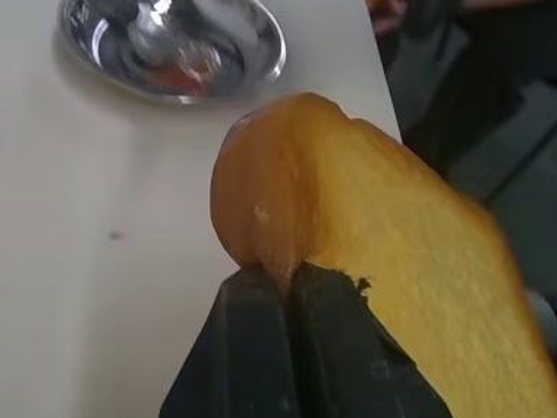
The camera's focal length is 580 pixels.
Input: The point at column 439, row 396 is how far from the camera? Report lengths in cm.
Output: 6.4 centimetres
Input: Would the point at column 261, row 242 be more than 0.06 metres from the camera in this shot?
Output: yes
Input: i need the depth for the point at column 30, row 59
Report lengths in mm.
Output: 341 millimetres
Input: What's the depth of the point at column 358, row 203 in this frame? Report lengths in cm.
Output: 11.2 centimetres
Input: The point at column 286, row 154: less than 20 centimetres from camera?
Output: yes
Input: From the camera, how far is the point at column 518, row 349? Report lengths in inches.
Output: 4.3 inches
